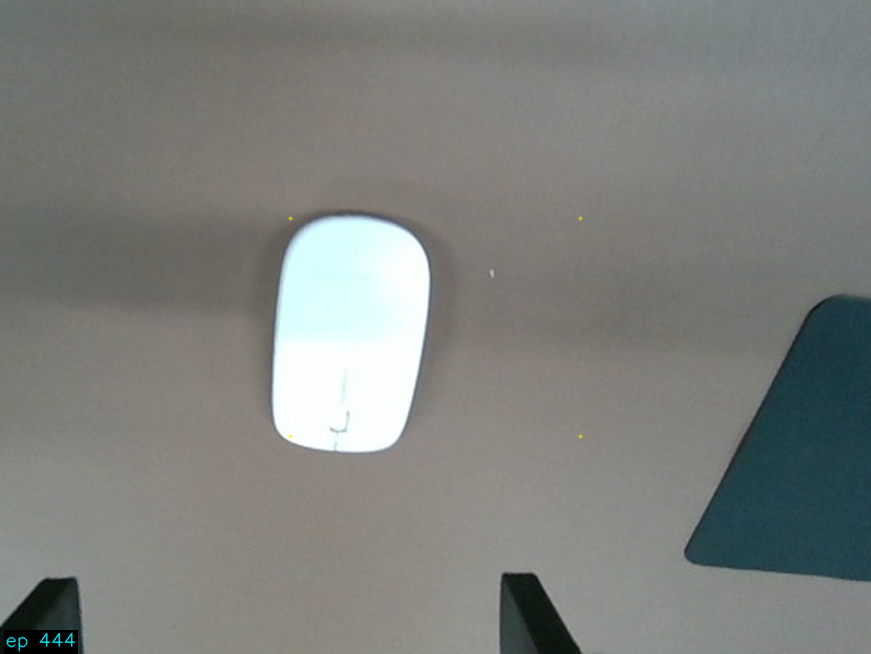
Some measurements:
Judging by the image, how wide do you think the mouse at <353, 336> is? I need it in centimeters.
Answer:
about 5.9 centimeters
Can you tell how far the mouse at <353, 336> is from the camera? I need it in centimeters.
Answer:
about 28.0 centimeters
